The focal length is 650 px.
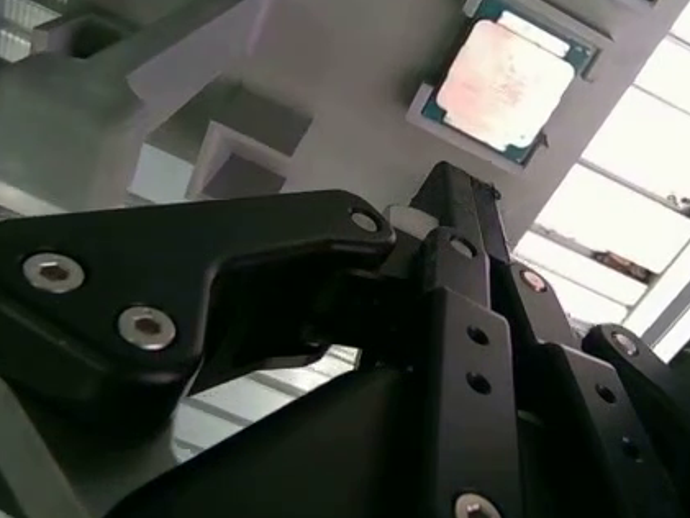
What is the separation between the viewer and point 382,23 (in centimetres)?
25.3

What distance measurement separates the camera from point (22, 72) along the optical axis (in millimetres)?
139

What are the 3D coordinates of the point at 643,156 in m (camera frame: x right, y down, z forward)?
(0.129, -0.044, 0.268)

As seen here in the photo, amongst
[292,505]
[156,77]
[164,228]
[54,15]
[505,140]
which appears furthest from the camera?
[54,15]

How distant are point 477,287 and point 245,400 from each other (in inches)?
11.87

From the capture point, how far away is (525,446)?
0.09 metres

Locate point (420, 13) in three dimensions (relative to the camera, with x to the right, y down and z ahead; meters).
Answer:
(0.029, -0.096, 0.248)

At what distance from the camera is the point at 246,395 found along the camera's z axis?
388 mm

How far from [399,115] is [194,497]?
228 millimetres

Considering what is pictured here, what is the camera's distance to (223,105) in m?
0.29

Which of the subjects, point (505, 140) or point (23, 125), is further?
point (505, 140)

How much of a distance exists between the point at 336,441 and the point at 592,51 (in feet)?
0.69

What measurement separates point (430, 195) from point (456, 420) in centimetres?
8.7

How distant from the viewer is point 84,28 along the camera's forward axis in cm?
25.9

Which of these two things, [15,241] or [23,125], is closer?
[15,241]

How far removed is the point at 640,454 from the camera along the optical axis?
3.19 inches

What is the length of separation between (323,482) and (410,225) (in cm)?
7.2

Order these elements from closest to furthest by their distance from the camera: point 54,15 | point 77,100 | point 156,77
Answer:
point 77,100
point 156,77
point 54,15

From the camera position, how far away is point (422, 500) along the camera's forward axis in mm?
62

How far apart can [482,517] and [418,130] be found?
22.5 centimetres

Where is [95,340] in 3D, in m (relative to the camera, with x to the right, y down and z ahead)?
(-0.025, 0.008, 0.069)

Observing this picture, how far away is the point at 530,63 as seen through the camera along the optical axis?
0.773 ft
